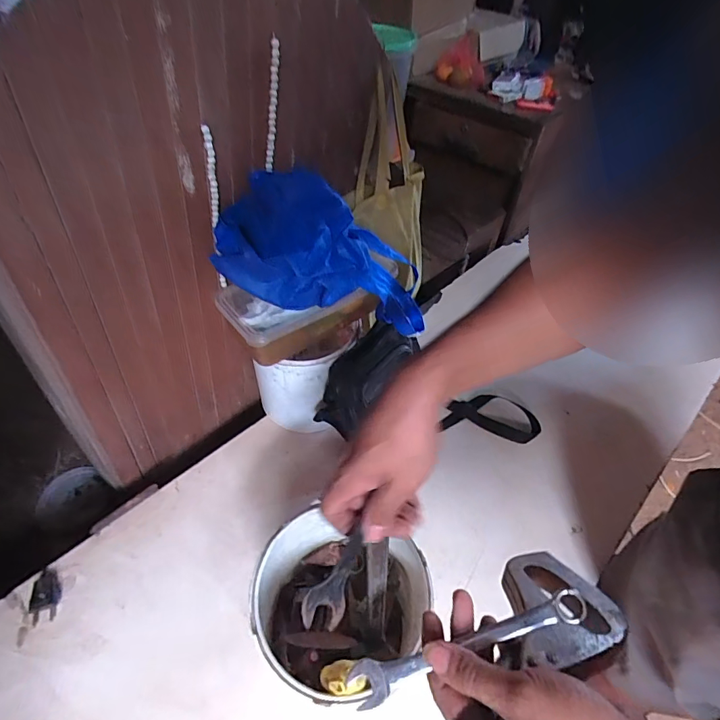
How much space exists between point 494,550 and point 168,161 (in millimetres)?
664

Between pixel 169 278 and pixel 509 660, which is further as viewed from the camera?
pixel 169 278

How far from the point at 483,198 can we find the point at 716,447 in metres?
1.09

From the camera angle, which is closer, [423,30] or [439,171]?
[423,30]

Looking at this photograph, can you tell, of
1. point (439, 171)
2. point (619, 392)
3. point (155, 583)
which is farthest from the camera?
point (439, 171)

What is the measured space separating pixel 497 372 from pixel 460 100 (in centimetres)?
125.5

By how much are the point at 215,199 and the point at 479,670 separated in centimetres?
53.0

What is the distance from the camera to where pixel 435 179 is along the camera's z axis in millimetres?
1362

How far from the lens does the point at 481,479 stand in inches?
28.66

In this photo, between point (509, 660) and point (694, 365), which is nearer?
point (509, 660)

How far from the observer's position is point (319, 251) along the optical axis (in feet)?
1.72

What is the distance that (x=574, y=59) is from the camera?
1.79 m

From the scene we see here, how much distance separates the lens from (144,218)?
0.48m

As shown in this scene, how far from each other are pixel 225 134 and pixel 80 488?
102.2 cm

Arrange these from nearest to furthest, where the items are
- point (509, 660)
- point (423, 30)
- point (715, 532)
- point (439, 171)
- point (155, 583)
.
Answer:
point (509, 660)
point (715, 532)
point (155, 583)
point (423, 30)
point (439, 171)

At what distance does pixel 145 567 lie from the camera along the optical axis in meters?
0.61

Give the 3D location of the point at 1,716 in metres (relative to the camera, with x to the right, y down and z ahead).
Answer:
(-0.400, 0.398, 0.484)

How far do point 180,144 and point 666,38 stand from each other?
4.613 ft

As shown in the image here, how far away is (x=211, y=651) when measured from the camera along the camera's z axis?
1.774 ft

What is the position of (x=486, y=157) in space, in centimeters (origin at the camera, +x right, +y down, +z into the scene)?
(40.2, -64.5, 137.6)

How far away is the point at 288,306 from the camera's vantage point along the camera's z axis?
0.56m

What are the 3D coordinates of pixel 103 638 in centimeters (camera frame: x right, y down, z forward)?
(-32.1, 34.8, 54.1)

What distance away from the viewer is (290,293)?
0.55 metres
